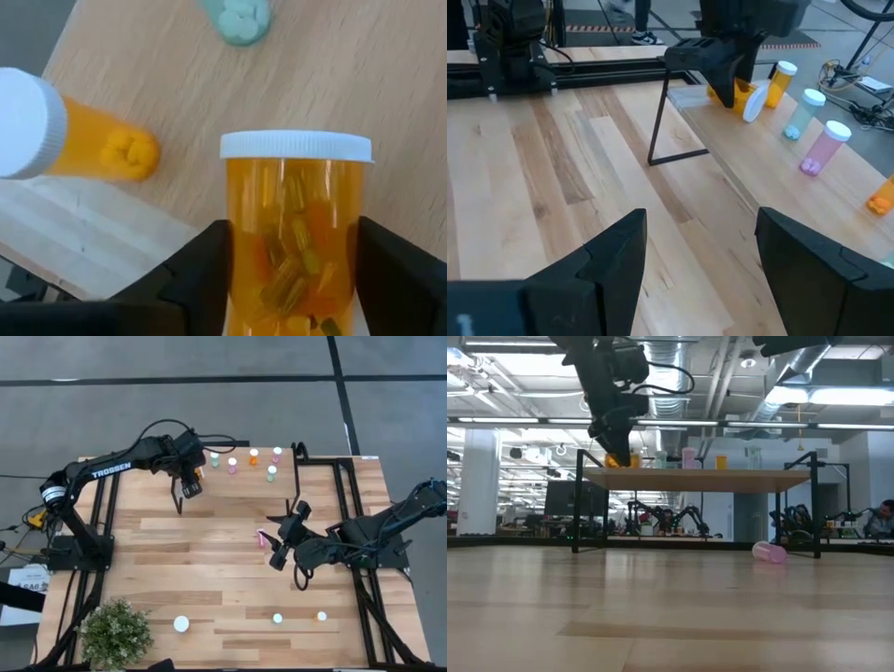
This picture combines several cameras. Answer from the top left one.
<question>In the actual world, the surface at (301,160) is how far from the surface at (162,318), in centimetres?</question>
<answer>4.8 cm.</answer>
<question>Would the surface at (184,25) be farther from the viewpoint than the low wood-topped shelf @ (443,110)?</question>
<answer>Yep.</answer>
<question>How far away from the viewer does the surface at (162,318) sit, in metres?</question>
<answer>0.052 m.</answer>
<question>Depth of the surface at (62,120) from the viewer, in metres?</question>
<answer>0.088 m.</answer>
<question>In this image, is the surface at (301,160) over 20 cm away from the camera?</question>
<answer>Nope.</answer>
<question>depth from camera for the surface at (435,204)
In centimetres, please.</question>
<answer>11.1 cm.</answer>
